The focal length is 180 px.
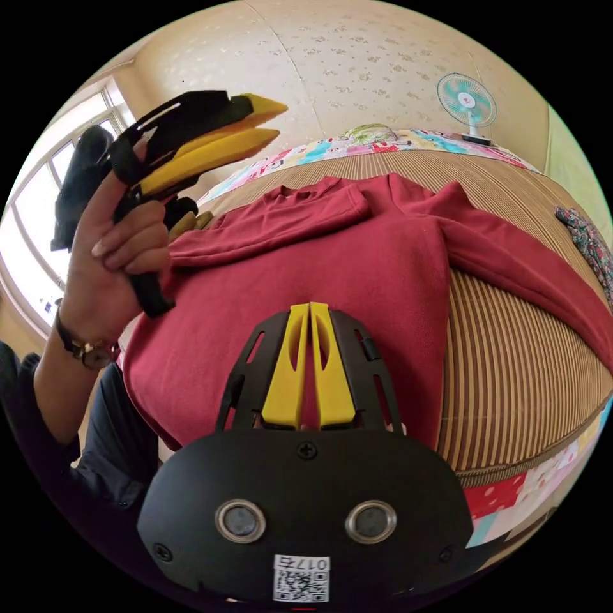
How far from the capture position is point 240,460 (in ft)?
0.133

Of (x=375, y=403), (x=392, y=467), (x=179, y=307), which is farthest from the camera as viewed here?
(x=179, y=307)

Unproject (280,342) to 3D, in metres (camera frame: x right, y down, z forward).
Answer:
(-0.014, 0.015, 0.091)

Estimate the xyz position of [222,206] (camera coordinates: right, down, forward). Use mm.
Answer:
(-329, -409, 578)

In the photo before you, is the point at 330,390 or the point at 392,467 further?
the point at 330,390

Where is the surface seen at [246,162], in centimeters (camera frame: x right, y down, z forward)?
(-53.4, -130.6, 119.0)

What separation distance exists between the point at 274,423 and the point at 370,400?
3.8 centimetres

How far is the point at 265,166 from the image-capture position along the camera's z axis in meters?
0.850

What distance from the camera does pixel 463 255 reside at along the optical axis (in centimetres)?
13.5

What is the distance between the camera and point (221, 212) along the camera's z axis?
52.3 cm

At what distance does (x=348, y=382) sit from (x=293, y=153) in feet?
4.303

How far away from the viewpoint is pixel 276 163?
79.8 centimetres

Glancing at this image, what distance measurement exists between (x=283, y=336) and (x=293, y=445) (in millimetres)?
57

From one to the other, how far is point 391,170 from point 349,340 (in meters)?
0.476

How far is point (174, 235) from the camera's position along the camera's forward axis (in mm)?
424

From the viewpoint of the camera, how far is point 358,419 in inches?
2.40

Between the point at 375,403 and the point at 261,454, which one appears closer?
the point at 261,454

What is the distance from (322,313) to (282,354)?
39mm

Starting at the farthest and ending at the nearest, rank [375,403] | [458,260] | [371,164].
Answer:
[371,164] > [458,260] > [375,403]

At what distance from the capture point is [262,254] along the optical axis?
23.5 cm

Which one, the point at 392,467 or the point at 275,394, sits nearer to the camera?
the point at 392,467

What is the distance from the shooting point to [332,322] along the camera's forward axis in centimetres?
10.4
